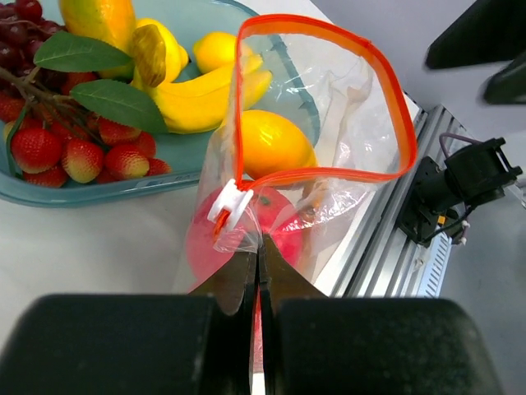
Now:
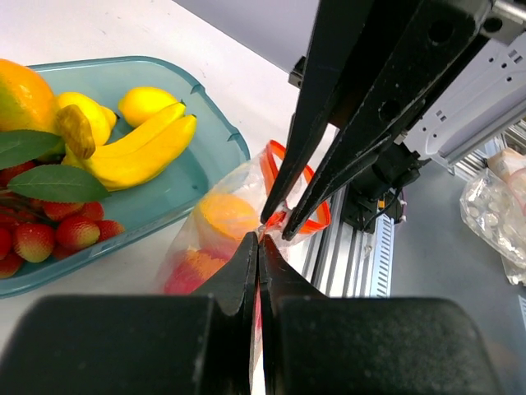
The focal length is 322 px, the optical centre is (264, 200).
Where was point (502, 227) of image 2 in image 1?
out of view
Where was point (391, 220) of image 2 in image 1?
[449, 239]
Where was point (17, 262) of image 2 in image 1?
[62, 177]
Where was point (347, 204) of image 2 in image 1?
[406, 209]
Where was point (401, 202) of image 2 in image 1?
[464, 222]
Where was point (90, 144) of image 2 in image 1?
[161, 71]
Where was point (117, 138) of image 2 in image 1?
[184, 80]
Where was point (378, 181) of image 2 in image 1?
[447, 193]
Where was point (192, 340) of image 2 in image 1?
on the gripper
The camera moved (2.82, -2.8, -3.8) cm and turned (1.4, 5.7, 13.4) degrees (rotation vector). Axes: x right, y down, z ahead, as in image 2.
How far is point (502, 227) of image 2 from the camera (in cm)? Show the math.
Match in image 1: out of view, so can't triangulate
Estimated depth ≈ 72.9 cm
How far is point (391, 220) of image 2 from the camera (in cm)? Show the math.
Match in image 1: (449, 239)
Lens distortion: small
Without the rotation = (449, 239) rotated by (-1.4, -5.7, -13.4) degrees = (414, 207)
Disparity in x = 414 - 391 = 23 px
Pixels from centre = 414 - 264 = 150 px
Depth = (focal length × move right - pixels from centre × move ahead) / disparity = (322 × 2.82 - 150 × (-3.8)) / 23 = (908.04 - (-570)) / 23 = 1478.04 / 23 = 64.3 cm
